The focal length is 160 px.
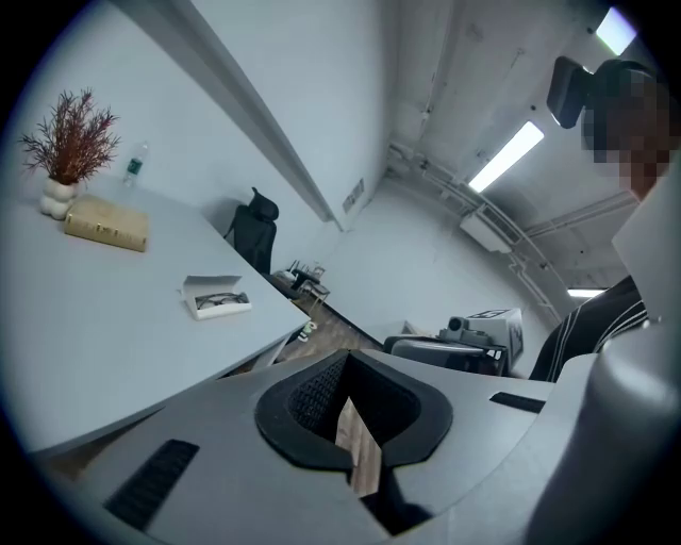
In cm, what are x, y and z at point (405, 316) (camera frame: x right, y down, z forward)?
(114.5, 83.2, 285.0)

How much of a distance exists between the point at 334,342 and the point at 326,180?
6.636 feet

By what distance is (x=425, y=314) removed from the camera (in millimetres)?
2801

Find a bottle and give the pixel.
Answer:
(133,165)

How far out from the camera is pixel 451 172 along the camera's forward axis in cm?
195.3

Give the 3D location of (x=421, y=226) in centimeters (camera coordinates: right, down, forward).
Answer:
(148.3, -88.9, 286.2)

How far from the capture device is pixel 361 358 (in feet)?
0.32

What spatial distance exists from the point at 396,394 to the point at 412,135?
111.96 inches

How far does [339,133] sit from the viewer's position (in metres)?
1.22

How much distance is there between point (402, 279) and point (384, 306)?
23.56 inches

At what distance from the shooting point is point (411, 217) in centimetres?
289.6

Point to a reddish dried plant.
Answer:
[69,138]

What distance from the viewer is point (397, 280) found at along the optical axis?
2.90 meters

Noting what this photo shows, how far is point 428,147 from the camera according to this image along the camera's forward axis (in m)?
1.91

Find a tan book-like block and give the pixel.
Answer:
[105,223]

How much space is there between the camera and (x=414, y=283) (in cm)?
285.1

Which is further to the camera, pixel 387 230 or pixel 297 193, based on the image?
pixel 387 230

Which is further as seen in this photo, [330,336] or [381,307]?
[381,307]

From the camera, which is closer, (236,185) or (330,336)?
(236,185)

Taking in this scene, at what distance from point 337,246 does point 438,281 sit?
6.713 ft
